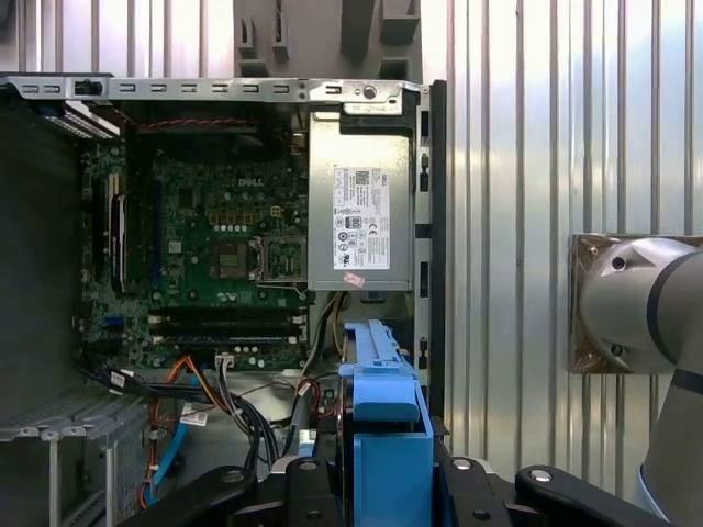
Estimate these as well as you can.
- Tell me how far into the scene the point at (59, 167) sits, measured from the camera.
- 43.0 cm
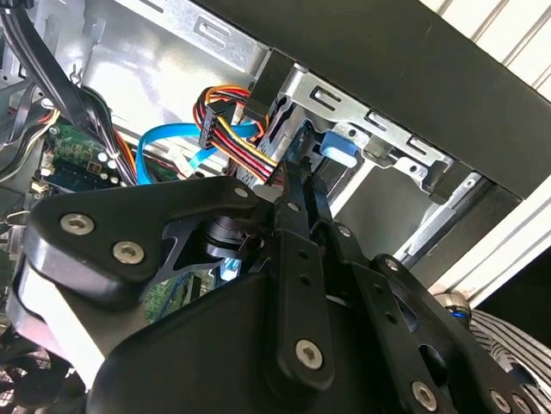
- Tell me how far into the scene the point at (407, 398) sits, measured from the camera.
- 6.5 cm
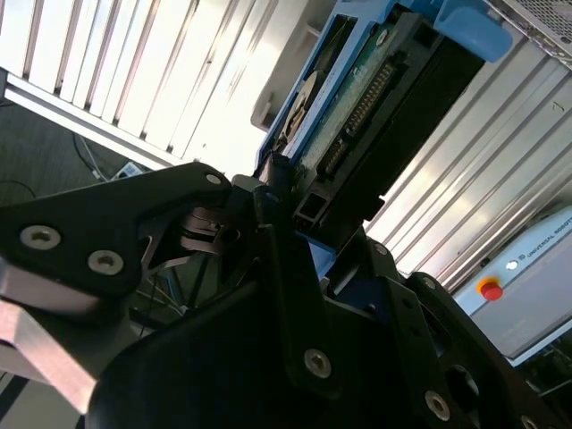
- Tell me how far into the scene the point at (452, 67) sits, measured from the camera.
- 9.6 cm
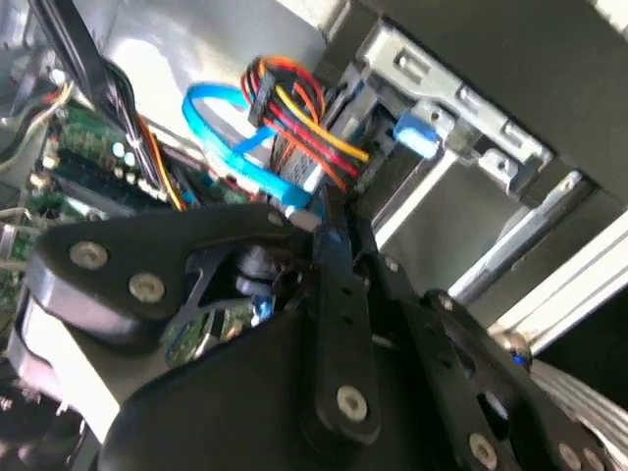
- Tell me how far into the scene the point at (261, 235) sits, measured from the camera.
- 10.6 cm
